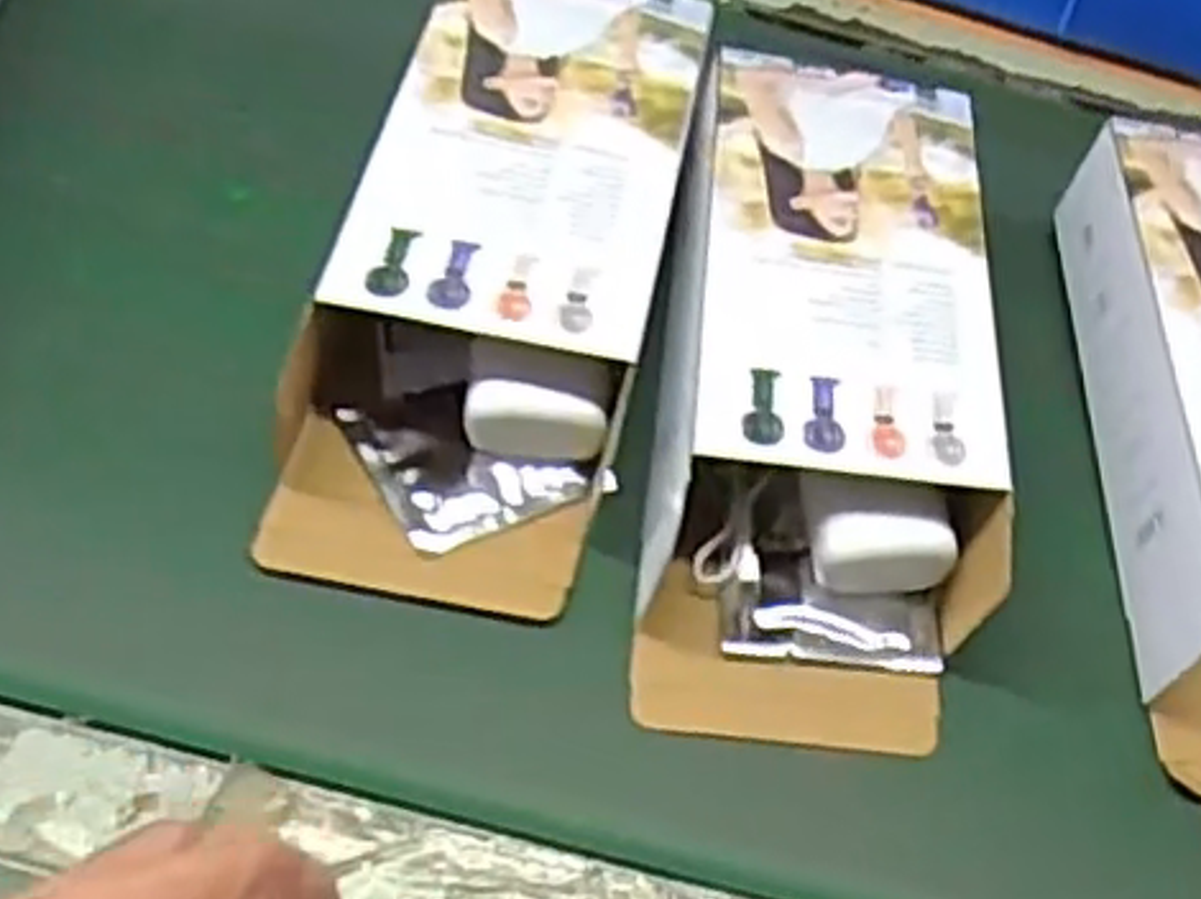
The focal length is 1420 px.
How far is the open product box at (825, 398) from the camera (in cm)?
47.8
